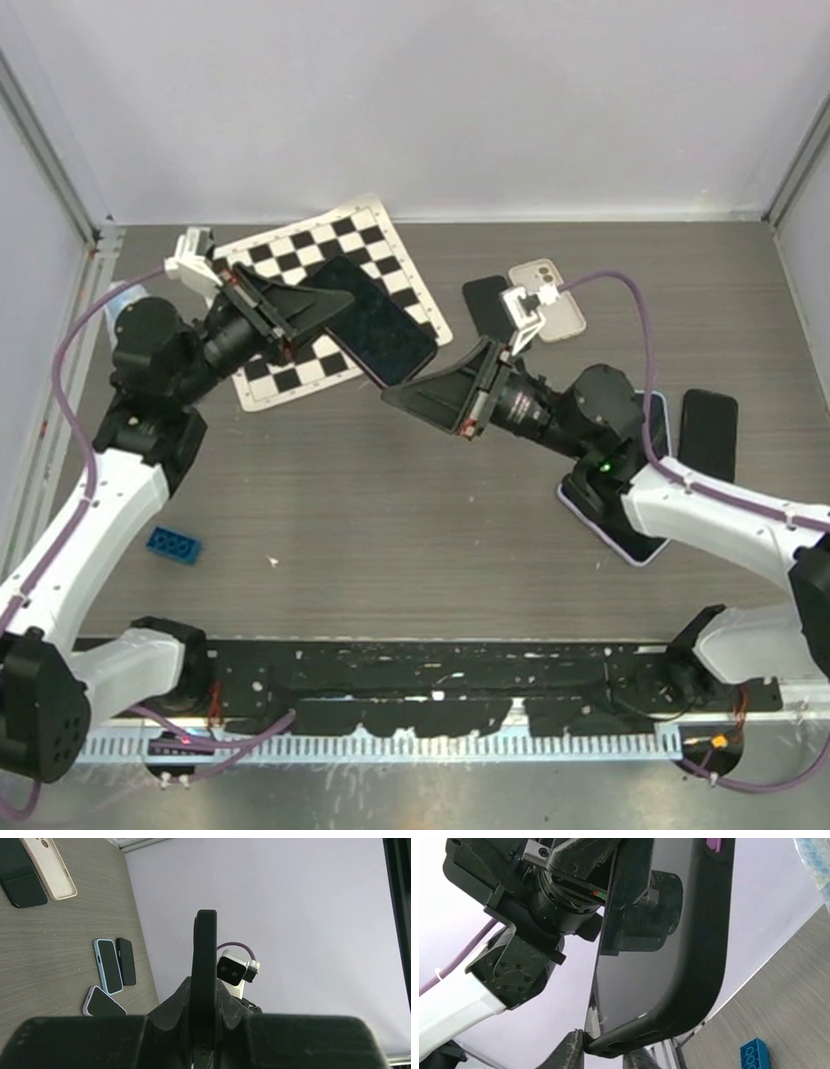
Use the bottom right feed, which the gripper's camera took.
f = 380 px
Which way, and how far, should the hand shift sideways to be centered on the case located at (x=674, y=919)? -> Taken left-right from the claw, the case located at (x=674, y=919) is located 0.019 m right.
